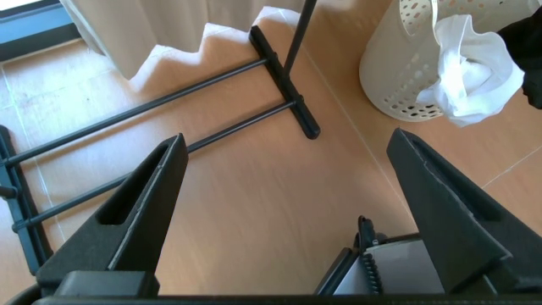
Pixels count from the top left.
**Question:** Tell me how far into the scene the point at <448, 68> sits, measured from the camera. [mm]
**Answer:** approx. 521 millimetres

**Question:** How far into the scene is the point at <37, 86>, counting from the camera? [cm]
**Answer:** approx. 75.0 centimetres

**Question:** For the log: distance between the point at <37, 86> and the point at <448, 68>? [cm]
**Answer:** approx. 100.4 centimetres

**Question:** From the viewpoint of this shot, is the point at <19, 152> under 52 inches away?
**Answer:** yep

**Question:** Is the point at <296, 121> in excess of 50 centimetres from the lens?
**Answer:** yep

